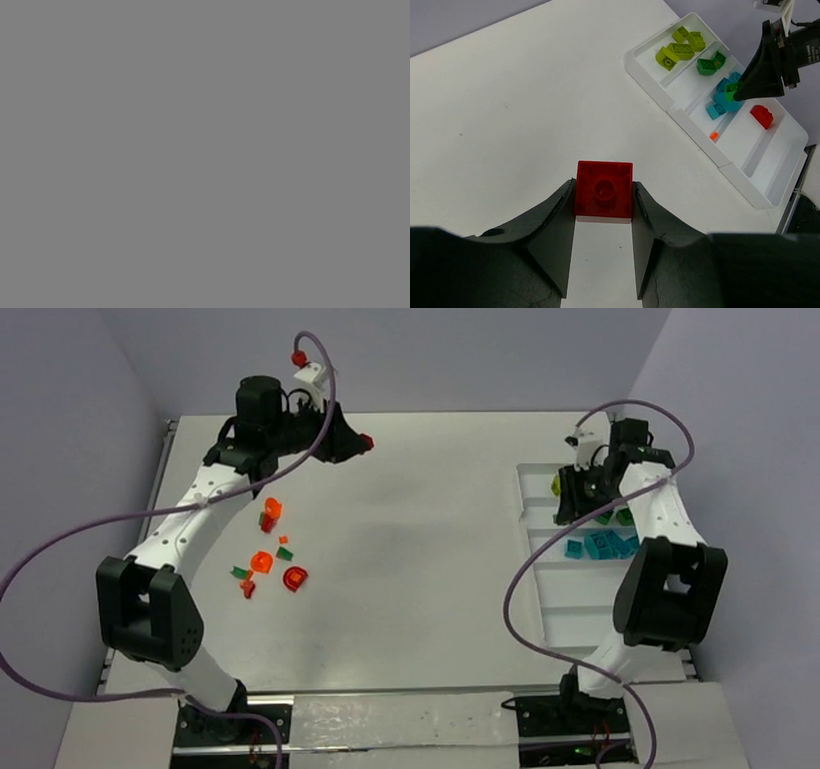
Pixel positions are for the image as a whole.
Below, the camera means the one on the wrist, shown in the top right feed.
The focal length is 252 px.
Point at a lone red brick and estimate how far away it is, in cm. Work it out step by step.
Location: (762, 116)
Edge pixels: (753, 106), (771, 124)
Apparent size = sqrt((771 - 753)**2 + (124 - 106)**2) = 25 px
Real size ~ 6.4 cm
Distance from the camera = focal length * real size / apparent size = 252 * 6.4 / 25 = 64.5 cm
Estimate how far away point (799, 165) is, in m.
0.65
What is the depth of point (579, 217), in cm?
13.9
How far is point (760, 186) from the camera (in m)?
0.56
